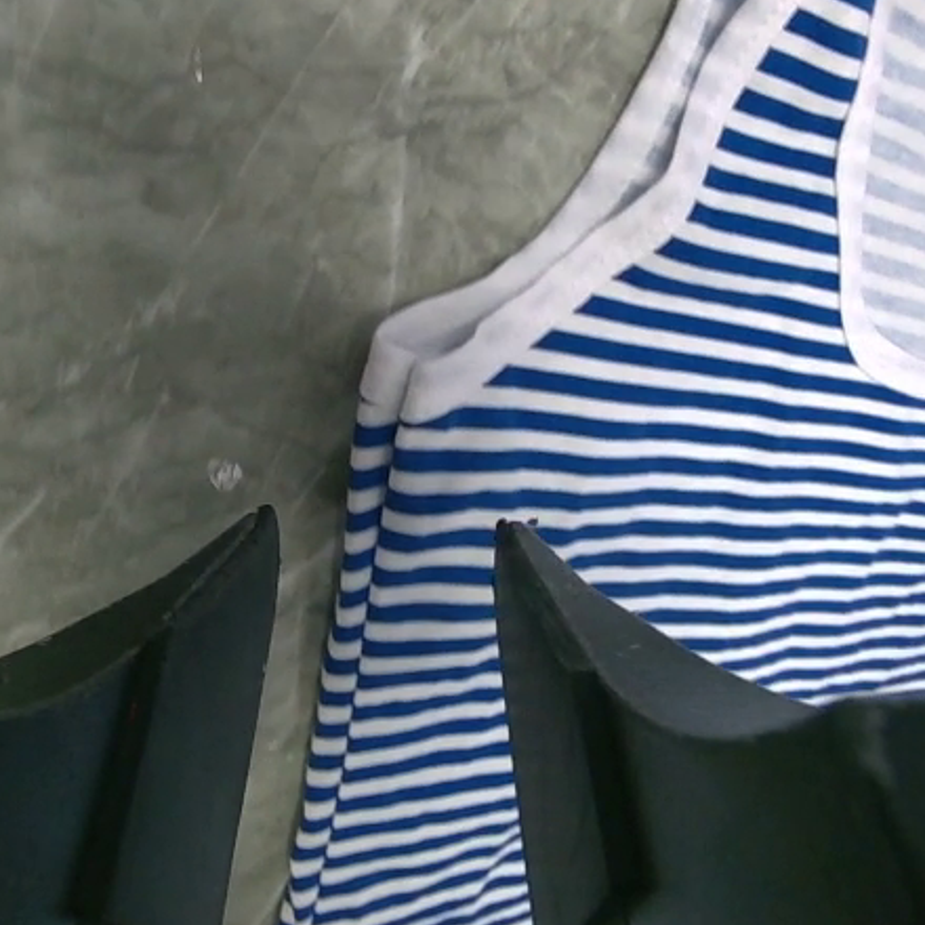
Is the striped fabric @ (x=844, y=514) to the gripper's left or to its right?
For the striped fabric @ (x=844, y=514), it's right.
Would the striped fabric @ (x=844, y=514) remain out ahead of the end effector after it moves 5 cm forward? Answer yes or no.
yes
